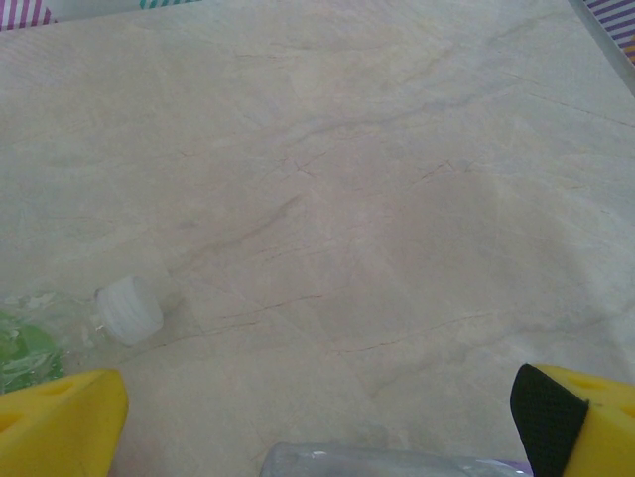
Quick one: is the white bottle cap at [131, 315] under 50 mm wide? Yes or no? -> yes
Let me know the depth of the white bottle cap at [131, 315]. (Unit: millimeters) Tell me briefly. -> Depth: 184 mm.
